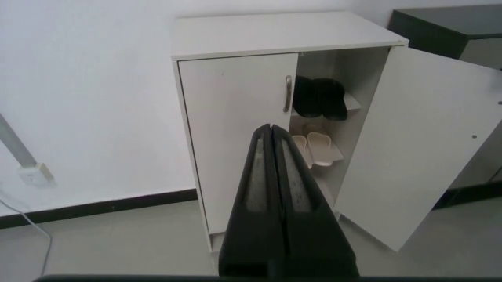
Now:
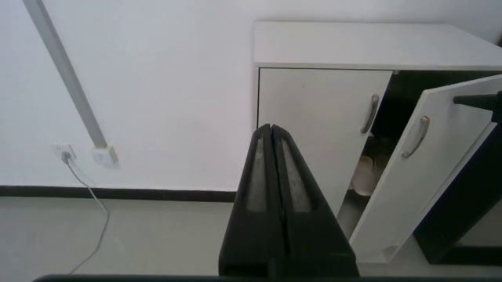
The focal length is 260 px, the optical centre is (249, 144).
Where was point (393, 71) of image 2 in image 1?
[299, 53]
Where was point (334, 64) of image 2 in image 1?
[246, 51]
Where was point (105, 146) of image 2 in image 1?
[34, 165]
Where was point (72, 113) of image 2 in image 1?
out of view
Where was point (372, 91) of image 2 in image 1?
[284, 73]
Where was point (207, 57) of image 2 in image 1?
[132, 58]
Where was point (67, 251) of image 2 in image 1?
out of view
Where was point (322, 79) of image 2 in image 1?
[238, 66]
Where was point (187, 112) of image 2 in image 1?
[121, 116]
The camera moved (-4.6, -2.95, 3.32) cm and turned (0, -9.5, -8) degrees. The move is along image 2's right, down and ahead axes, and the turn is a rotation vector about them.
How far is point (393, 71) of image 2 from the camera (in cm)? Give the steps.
Same point in image 1: (299, 53)
Lens distortion: small
Without the rotation = (299, 53) rotated by (0, 9.5, 8) degrees = (359, 60)
Parallax in x = 359 − 393 = -34 px
Pixels from centre = 359 − 249 = 110 px
Depth = (focal length × move right − pixels from centre × move ahead) / parallax = (260 × (-4.6) − 110 × 3.32) / (-34) = (-1196 − 365.2) / (-34) = -1561.2 / (-34) = 45.9 cm
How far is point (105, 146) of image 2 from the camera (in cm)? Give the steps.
Same point in image 1: (34, 165)
Lens distortion: small
Without the rotation = (34, 165) rotated by (0, 9.5, 8) degrees = (98, 139)
Parallax in x = 98 − 105 = -7 px, too small to triangulate
Estimated depth ≈ 90.7 cm
